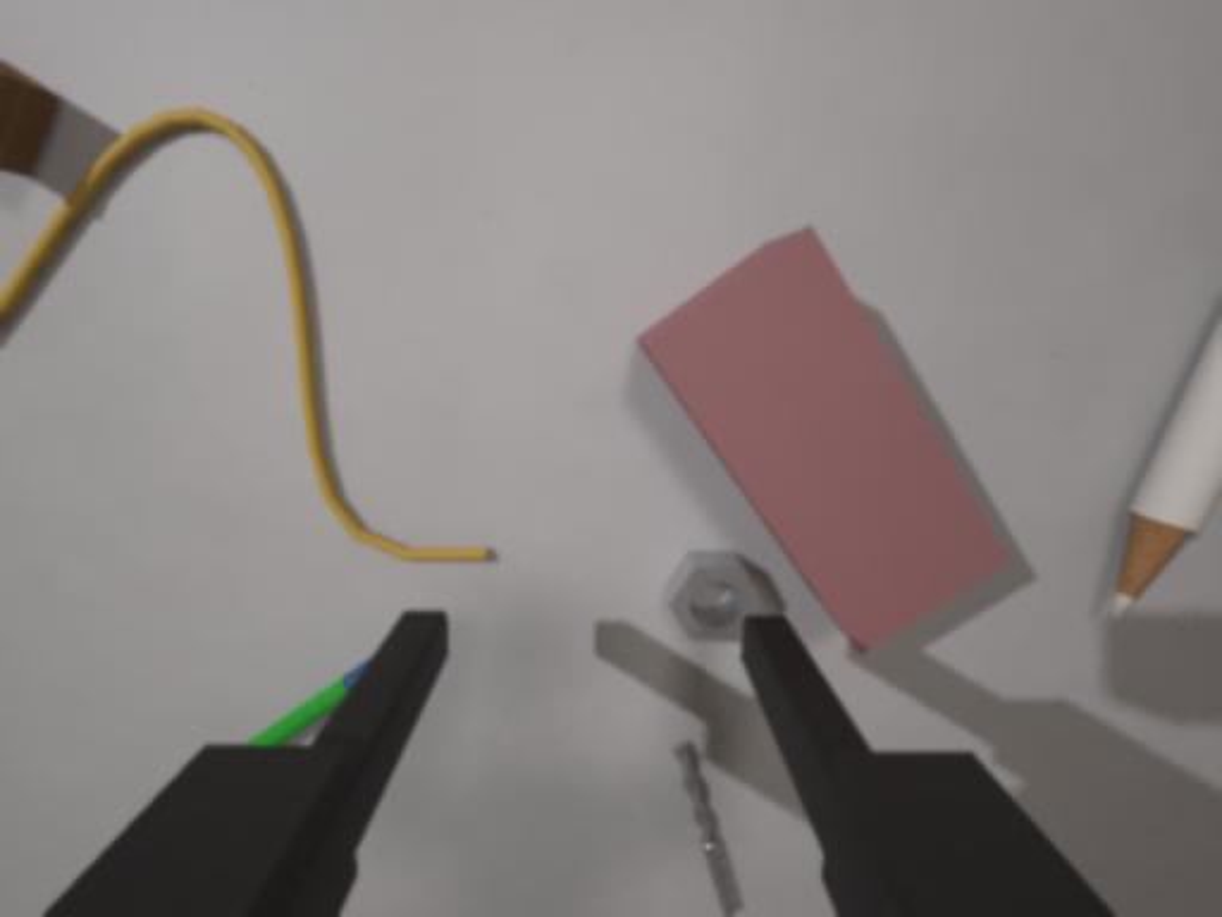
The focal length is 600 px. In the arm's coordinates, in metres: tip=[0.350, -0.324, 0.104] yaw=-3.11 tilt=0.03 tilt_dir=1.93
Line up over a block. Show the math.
Block: at (824, 438)
Spot straight below the gripper: (595, 550)
Offset right in the picture ≈ 0.057 m
Offset up in the picture ≈ 0.047 m
Picture right, in the arm's axes = (cos(yaw), sin(yaw)) = (cos(-3.11), sin(-3.11)) = (-1.000, -0.032)
Picture up, in the arm's axes = (-sin(yaw), cos(yaw)) = (0.032, -1.000)
Move = offset right · picture right + offset up · picture up = 0.057 · (-1.000, -0.032) + 0.047 · (0.032, -1.000) = (-0.055, -0.049) m
New position = tip + move = (0.350, -0.324) + (-0.055, -0.049) = (0.295, -0.373) m
Length of the move = √((-0.055)² + (-0.049)²) = 0.074 m
Lined up already (within 0.02 m)? 0.074 ≥ 0.02, so no
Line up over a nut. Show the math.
Nut: at (712, 617)
Spot straight below the gripper: (595, 550)
Offset right in the picture ≈ 0.039 m
Offset up in the picture ≈ -0.019 m
Picture right, in the arm's axes = (cos(yaw), sin(yaw)) = (cos(-3.11), sin(-3.11)) = (-1.000, -0.032)
Picture up, in the arm's axes = (-sin(yaw), cos(yaw)) = (0.032, -1.000)
Move = offset right · picture right + offset up · picture up = 0.039 · (-1.000, -0.032) + (-0.019) · (0.032, -1.000) = (-0.040, 0.018) m
New position = tip + move = (0.350, -0.324) + (-0.040, 0.018) = (0.310, -0.306) m
Length of the move = √((-0.040)² + 0.018²) = 0.044 m
Lined up already (within 0.02 m)? 0.044 ≥ 0.02, so no
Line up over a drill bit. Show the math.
Drill bit: at (707, 834)
Spot straight below the gripper: (595, 550)
Offset right in the picture ≈ 0.044 m
Offset up in the picture ≈ -0.107 m
Picture right, in the arm's axes = (cos(yaw), sin(yaw)) = (cos(-3.11), sin(-3.11)) = (-1.000, -0.032)
Picture up, in the arm's axes = (-sin(yaw), cos(yaw)) = (0.032, -1.000)
Move = offset right · picture right + offset up · picture up = 0.044 · (-1.000, -0.032) + (-0.107) · (0.032, -1.000) = (-0.047, 0.106) m
New position = tip + move = (0.350, -0.324) + (-0.047, 0.106) = (0.303, -0.218) m
Length of the move = √((-0.047)² + 0.106²) = 0.116 m
Lined up already (within 0.02 m)? 0.116 ≥ 0.02, so no
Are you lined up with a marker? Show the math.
Marker: at (1177, 481)
Spot straight below the gripper: (595, 550)
Offset right in the picture ≈ 0.175 m
Offset up in the picture ≈ 0.031 m
Picture right, in the arm's axes = (cos(yaw), sin(yaw)) = (cos(-3.11), sin(-3.11)) = (-1.000, -0.032)
Picture up, in the arm's axes = (-sin(yaw), cos(yaw)) = (0.032, -1.000)
Move = offset right · picture right + offset up · picture up = 0.175 · (-1.000, -0.032) + 0.031 · (0.032, -1.000) = (-0.174, -0.037) m
New position = tip + move = (0.350, -0.324) + (-0.174, -0.037) = (0.176, -0.361) m
Length of the move = √((-0.174)² + (-0.037)²) = 0.178 m
Lined up (within 0.02 m)? 0.178 ≥ 0.02, so no
